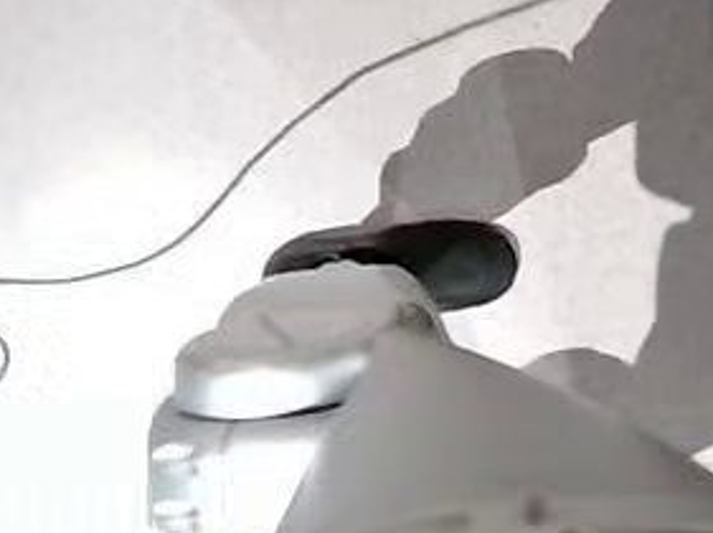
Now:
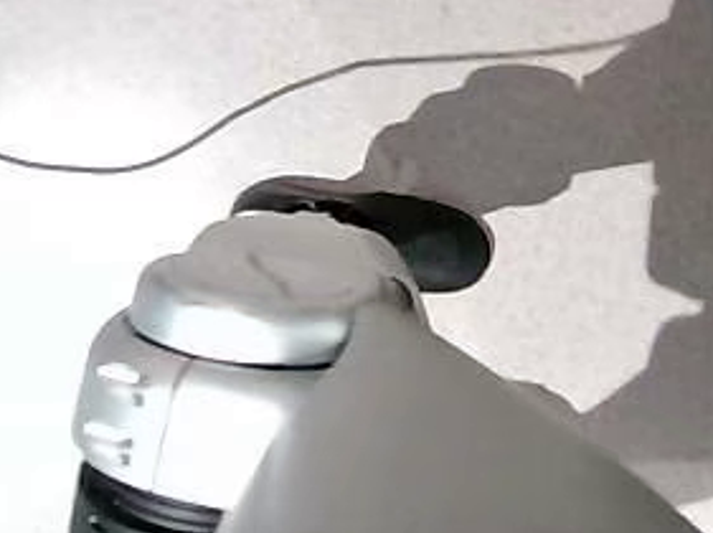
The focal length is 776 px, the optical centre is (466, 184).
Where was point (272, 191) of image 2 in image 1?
[295, 252]
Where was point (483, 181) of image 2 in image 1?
[496, 187]
